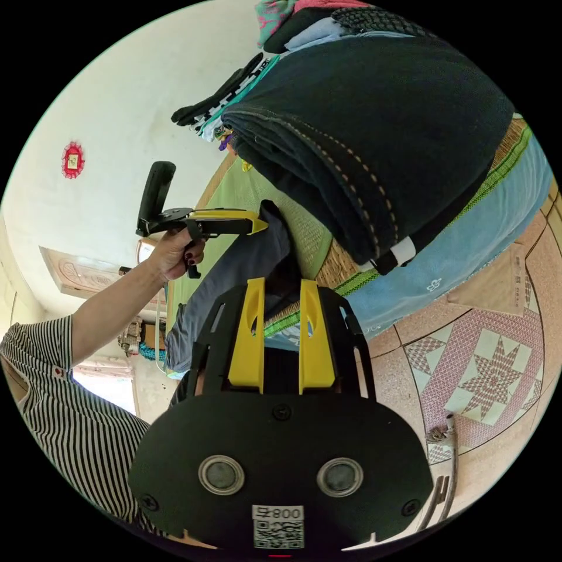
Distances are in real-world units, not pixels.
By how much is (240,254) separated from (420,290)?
1.142 feet

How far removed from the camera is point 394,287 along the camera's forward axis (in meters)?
0.184

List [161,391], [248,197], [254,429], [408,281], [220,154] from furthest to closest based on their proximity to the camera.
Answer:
[161,391] → [220,154] → [248,197] → [408,281] → [254,429]

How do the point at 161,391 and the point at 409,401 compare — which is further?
the point at 161,391

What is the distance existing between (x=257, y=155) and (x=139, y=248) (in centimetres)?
160.1

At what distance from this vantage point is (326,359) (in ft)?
0.223

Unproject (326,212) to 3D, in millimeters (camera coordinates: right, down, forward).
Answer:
(26, -45, 92)

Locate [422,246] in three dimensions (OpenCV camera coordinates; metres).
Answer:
(0.101, -0.029, 0.092)

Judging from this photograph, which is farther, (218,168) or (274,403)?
(218,168)

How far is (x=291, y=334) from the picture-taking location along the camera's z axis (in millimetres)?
282

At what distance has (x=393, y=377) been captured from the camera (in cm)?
60.8

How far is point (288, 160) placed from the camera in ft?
0.337

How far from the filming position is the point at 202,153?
30.95 inches

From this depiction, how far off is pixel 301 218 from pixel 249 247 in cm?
13.0

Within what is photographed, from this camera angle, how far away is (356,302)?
0.208 metres

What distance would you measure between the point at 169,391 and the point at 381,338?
391.8cm

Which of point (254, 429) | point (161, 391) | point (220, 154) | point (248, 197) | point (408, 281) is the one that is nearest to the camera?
point (254, 429)

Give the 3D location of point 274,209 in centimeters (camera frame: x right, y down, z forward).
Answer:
(-1.8, -14.6, 29.6)

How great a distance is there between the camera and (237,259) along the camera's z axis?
0.362 metres

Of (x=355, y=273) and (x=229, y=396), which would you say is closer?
(x=229, y=396)

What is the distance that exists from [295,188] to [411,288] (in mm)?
201

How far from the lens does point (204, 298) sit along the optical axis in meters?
0.492

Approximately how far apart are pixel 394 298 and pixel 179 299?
1.071m
